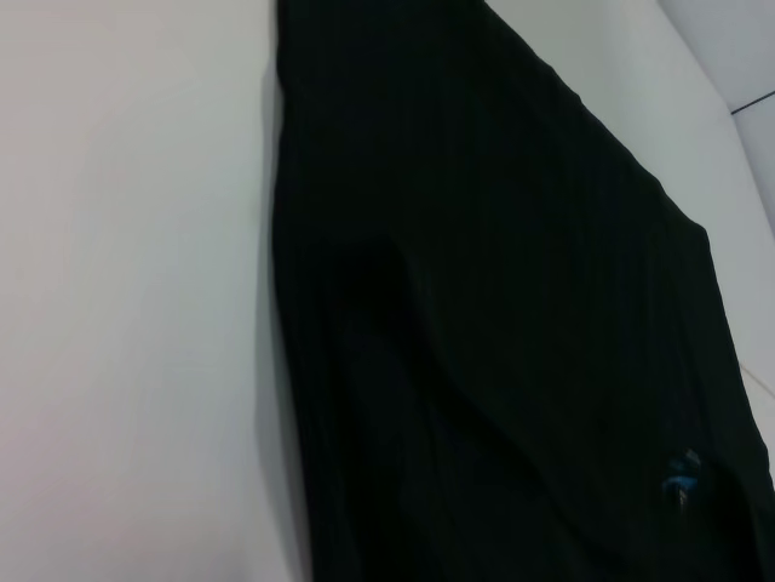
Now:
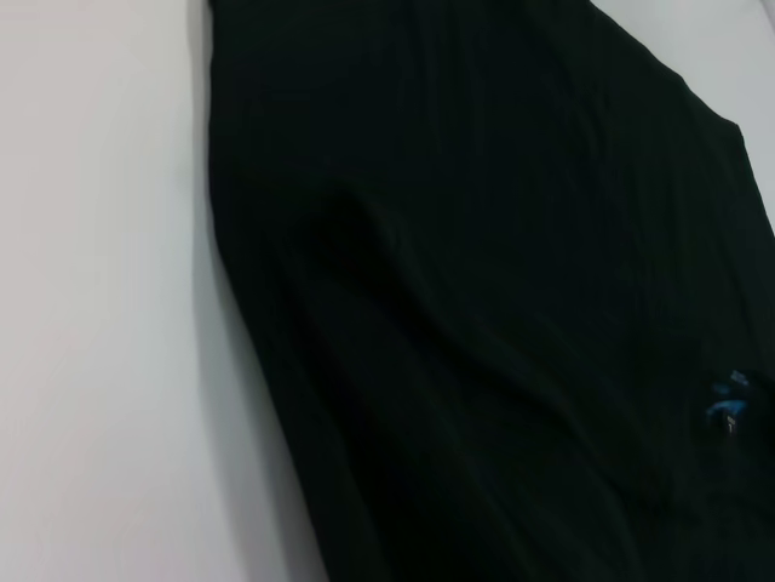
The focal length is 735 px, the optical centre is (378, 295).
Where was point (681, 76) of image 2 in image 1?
[658, 181]
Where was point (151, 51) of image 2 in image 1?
[234, 117]
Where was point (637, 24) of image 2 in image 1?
[624, 130]
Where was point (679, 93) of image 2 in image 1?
[656, 197]
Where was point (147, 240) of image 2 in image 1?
[221, 275]
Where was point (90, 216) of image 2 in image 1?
[181, 250]
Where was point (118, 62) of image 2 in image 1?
[208, 123]
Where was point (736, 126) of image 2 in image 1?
[704, 231]
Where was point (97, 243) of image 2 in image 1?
[185, 273]
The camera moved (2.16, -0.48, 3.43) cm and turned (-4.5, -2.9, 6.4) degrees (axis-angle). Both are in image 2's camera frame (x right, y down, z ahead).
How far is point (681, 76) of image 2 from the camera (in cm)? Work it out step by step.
Same point in image 1: (658, 181)
Lens distortion: small
Without the rotation = (658, 181) rotated by (4.5, 2.9, -6.4) degrees = (688, 84)
Disparity in y = 84 - 76 = 8 px, too small to triangulate
Depth ≈ 56.9 cm
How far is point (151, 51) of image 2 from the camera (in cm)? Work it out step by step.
Same point in image 1: (234, 117)
Lens distortion: small
Without the rotation = (234, 117) rotated by (4.5, 2.9, -6.4) degrees = (247, 72)
Disparity in x = 247 - 151 = 96 px
Pixels from centre = 247 - 378 = -131 px
Depth = (focal length · move right - pixels from centre · move ahead) / disparity = (735 · 2.16 - (-131) · 3.43) / 96 = (1587.6 - (-449.33)) / 96 = 2036.93 / 96 = 21.2 cm
